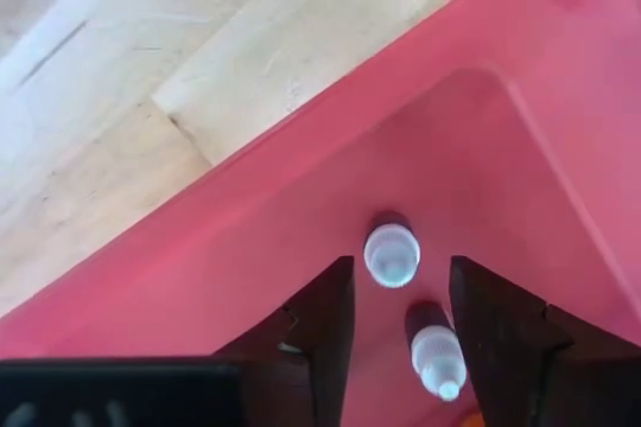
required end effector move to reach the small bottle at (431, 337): 0.9 centimetres to the right, then 2.9 centimetres down, then 1.0 centimetres forward
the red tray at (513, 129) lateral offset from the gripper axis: 4.4 centimetres to the right
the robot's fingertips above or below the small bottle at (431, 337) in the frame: above
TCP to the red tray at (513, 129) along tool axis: 5.6 centimetres
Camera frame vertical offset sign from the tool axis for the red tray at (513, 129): up
